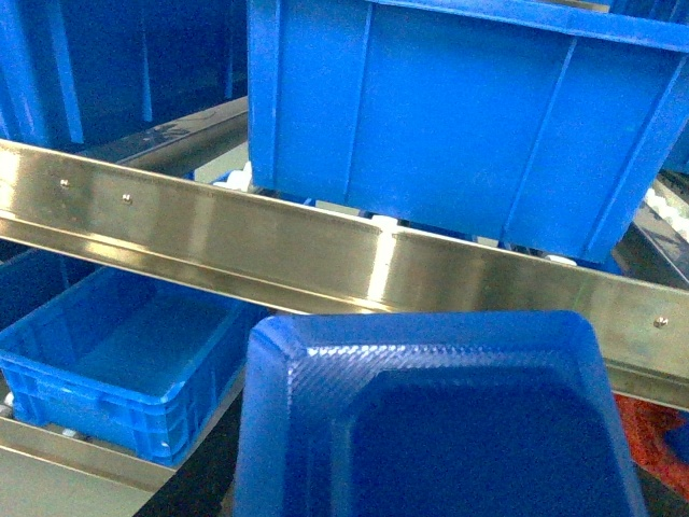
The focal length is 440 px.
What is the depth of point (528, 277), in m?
0.296
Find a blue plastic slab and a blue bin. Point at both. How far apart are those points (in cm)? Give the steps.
Blue plastic slab: at (510, 121), depth ~ 31.1 cm
Blue bin: at (424, 408), depth ~ 6.8 cm
Gap across the image ~ 16.3 cm
Depth gap = 31.1 - 6.8 = 24.3 cm
Distance = sqrt(gap across the image**2 + depth gap**2) = sqrt(16.3**2 + 24.3**2) = 29.3 cm
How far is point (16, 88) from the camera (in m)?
0.348
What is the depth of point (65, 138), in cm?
38.3
